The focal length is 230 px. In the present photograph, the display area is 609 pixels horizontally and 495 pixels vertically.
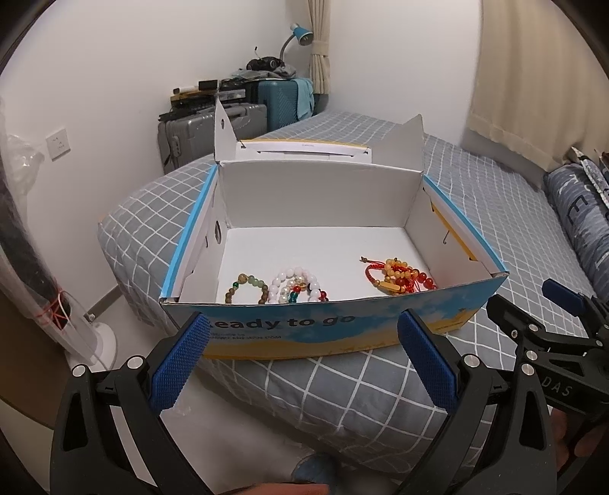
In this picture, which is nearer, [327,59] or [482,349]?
[482,349]

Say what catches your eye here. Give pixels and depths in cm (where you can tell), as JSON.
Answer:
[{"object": "brown-green bead bracelet", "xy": [247, 289]}, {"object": "open cardboard box", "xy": [316, 328], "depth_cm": 18.3}]

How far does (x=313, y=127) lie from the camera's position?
1002 mm

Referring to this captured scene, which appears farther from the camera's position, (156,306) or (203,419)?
(203,419)

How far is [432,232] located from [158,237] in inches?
18.29

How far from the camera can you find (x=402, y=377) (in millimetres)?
215

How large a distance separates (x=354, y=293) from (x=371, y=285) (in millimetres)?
29

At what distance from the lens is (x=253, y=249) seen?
1.149ft

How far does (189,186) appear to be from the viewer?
1.587 feet

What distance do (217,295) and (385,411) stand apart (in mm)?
246

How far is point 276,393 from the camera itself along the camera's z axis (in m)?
0.233

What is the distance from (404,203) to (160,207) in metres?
0.481

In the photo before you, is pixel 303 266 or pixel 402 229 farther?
pixel 402 229

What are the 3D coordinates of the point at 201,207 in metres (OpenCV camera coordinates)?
(-0.108, -0.045, 0.230)

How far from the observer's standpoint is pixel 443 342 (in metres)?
0.076

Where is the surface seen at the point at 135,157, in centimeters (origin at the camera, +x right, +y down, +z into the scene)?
(-68.0, -37.3, 71.5)

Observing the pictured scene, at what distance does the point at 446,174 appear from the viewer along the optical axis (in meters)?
0.777

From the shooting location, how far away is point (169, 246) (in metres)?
0.343
